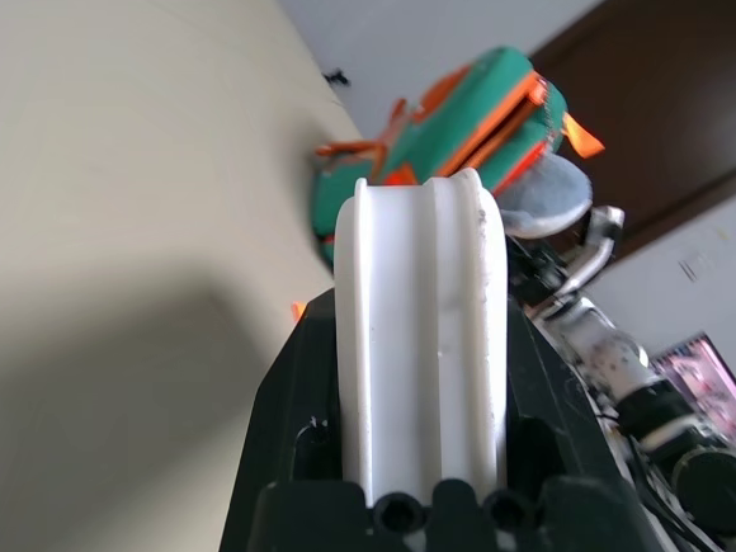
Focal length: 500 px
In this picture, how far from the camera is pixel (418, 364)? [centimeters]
Depth: 8 cm.
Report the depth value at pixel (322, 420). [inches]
It's about 3 in away.
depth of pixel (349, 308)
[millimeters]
About 84 mm.
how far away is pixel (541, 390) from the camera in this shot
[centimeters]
The camera is 8 cm from pixel (541, 390).
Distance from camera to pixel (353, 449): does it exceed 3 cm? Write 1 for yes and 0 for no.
1
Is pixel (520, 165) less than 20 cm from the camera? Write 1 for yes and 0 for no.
0
